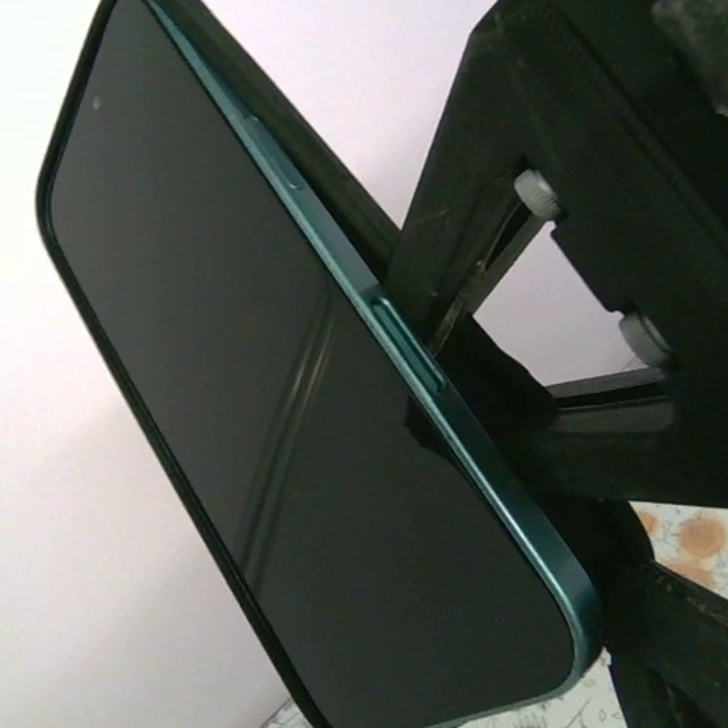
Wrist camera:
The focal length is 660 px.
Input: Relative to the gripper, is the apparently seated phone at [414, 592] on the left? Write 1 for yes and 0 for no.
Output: 0
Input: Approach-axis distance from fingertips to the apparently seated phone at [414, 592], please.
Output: About 0.008 metres
